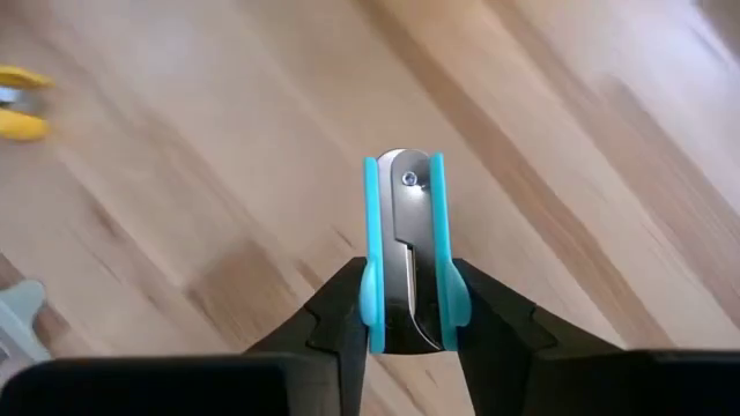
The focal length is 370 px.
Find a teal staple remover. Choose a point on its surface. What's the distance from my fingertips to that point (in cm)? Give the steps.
Where the fingertips would meet: at (413, 272), depth ≈ 10.9 cm
Teal staple remover: at (414, 296), depth ≈ 9.6 cm
Ahead = object depth - fingertip depth = 9.6 - 10.9 = -1.3 cm
Right of the fingertips ≈ -0.1 cm
Down from the fingertips ≈ 0.4 cm
Distance = √(ahead² + right² + down²) = √((-1.3)² + (-0.1)² + 0.4²) = 1.4 cm
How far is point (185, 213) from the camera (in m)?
0.159
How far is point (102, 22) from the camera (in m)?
0.154
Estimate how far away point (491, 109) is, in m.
0.162
